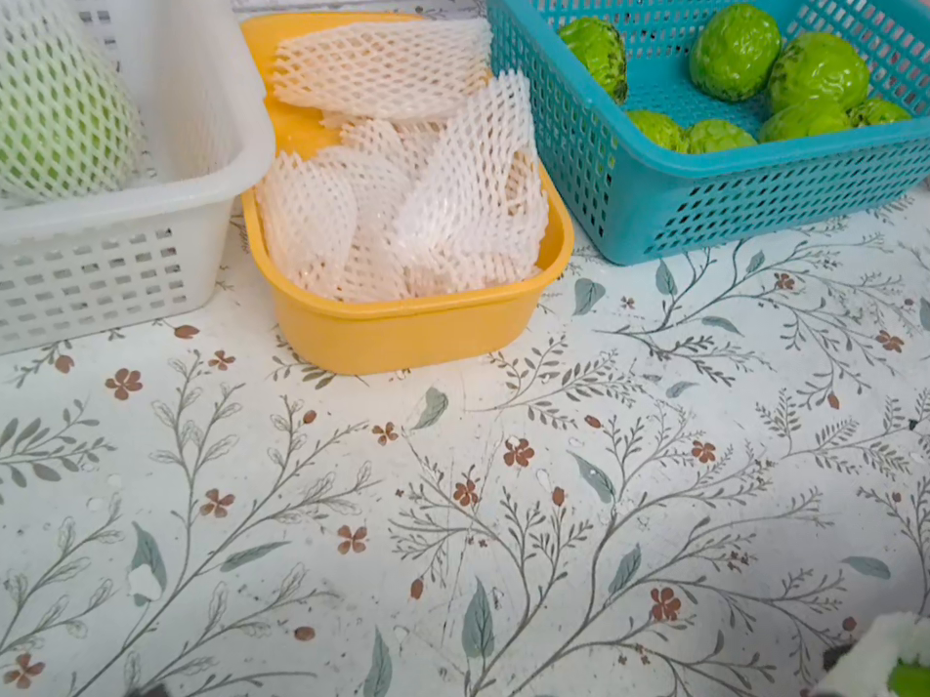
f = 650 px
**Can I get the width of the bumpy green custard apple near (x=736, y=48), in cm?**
6.4 cm

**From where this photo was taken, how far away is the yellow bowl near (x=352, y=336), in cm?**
30.6 cm

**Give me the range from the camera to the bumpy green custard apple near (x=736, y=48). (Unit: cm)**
53.8 cm

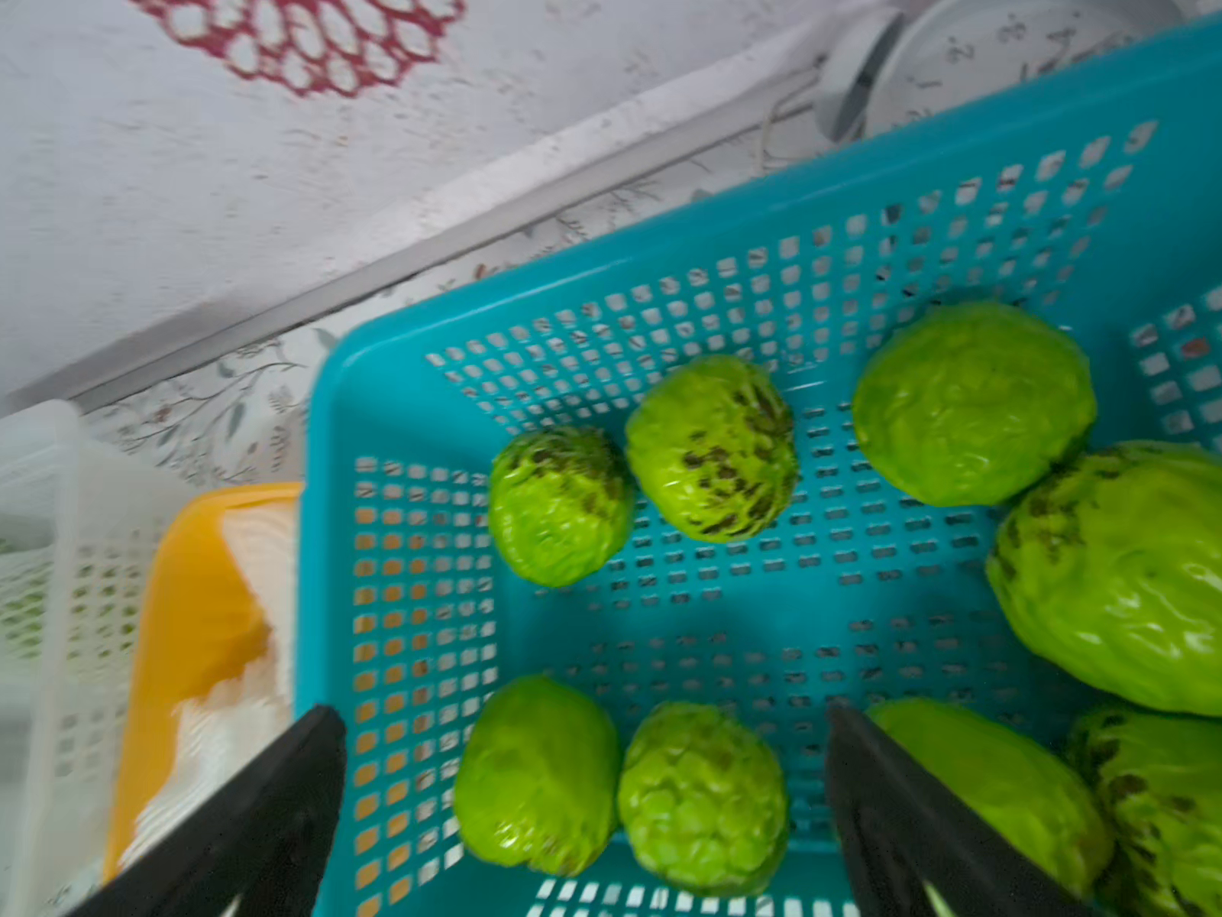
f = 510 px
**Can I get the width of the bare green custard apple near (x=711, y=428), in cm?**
6.3 cm

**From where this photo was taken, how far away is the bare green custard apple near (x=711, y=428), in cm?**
19.0 cm

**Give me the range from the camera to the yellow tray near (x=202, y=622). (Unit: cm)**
31.8 cm

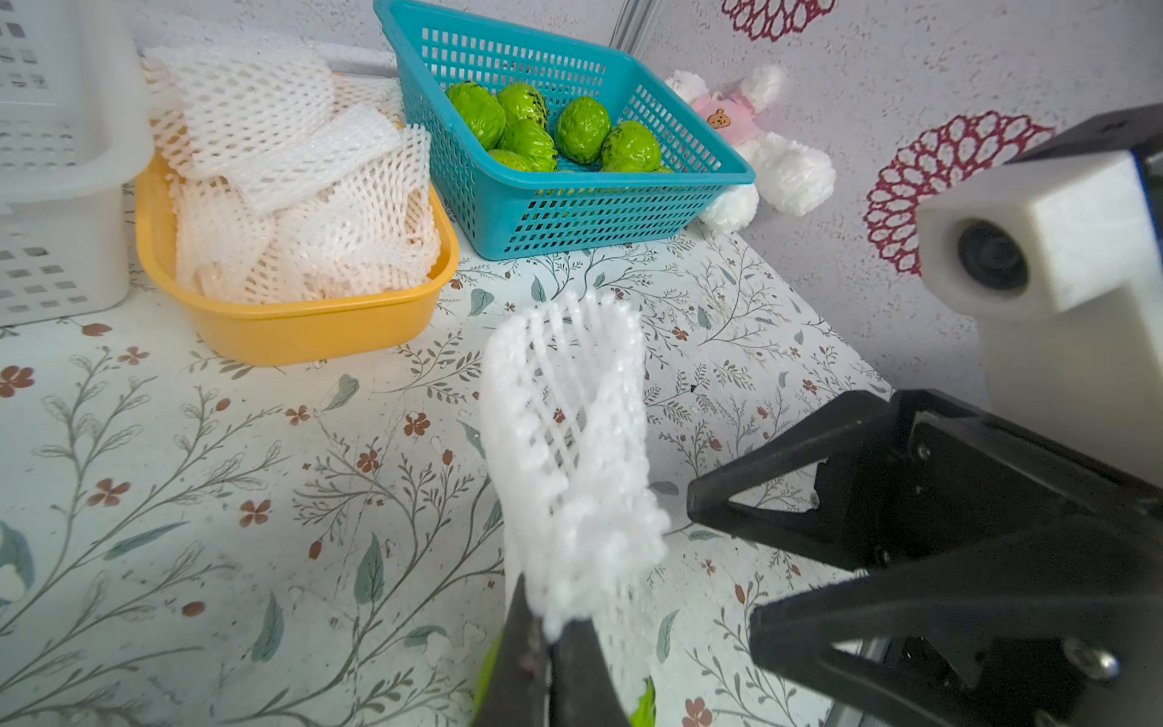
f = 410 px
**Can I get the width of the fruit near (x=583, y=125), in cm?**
6.1 cm

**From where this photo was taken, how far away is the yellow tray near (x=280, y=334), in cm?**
22.4 cm

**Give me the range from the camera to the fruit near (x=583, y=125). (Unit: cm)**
49.1 cm

